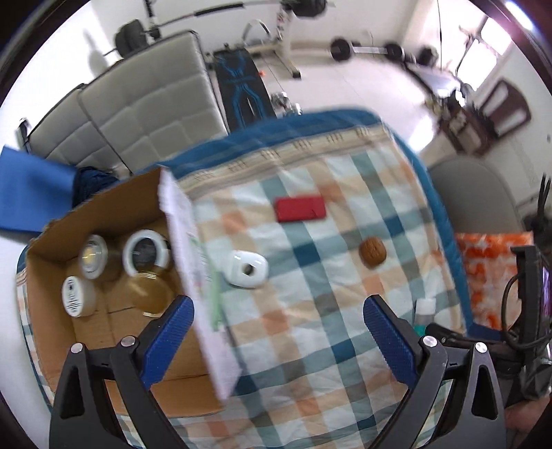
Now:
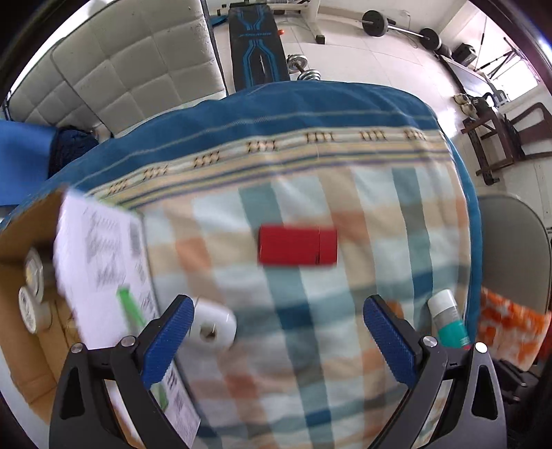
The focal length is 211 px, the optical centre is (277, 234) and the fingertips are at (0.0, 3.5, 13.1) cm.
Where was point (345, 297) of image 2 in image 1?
[338, 238]
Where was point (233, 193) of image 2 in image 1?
[255, 182]
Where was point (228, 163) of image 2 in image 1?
[250, 165]
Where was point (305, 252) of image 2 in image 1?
[305, 211]
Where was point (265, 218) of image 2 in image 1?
[277, 194]
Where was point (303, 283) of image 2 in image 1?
[308, 230]
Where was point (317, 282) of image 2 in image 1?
[317, 229]
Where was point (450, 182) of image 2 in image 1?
[393, 156]
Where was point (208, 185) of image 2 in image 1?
[239, 179]
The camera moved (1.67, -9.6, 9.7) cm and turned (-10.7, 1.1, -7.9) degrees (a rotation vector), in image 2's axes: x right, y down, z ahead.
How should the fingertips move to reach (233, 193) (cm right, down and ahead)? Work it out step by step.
In image 1: (255, 182)
Lens distortion: small
Without the rotation = (255, 182) rotated by (10.7, -1.1, 7.9) degrees = (260, 135)
Disparity in y = 135 - 193 = -58 px
Pixels from centre = 135 - 234 = -99 px
Depth = (focal length * move down - pixels from centre * move ahead) / disparity = (211 * (-9.6) - (-99) * 9.7) / (-58) = (-2025.6 - (-960.3)) / (-58) = -1065.3 / (-58) = 18.4 cm
Right of the camera ~ -4.0 cm
Down from the camera ~ -3.7 cm
Offset = (right, down, depth) - fingertips = (-4.0, -3.7, 18.4) - (0.0, 3.5, 13.1) = (-4.0, -7.2, 5.3) cm
Between the fingers? no
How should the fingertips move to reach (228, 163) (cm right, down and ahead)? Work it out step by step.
In image 1: (250, 165)
Lens distortion: small
Without the rotation = (250, 165) rotated by (10.7, -1.1, 7.9) degrees = (257, 114)
Disparity in y = 114 - 163 = -49 px
Pixels from centre = 114 - 234 = -120 px
Depth = (focal length * move down - pixels from centre * move ahead) / disparity = (211 * (-9.6) - (-120) * 9.7) / (-49) = (-2025.6 - (-1164)) / (-49) = -861.6 / (-49) = 17.6 cm
Right of the camera ~ -4.4 cm
Down from the camera ~ -6.2 cm
Offset = (right, down, depth) - fingertips = (-4.4, -6.2, 17.6) - (0.0, 3.5, 13.1) = (-4.4, -9.7, 4.5) cm
Between the fingers? no
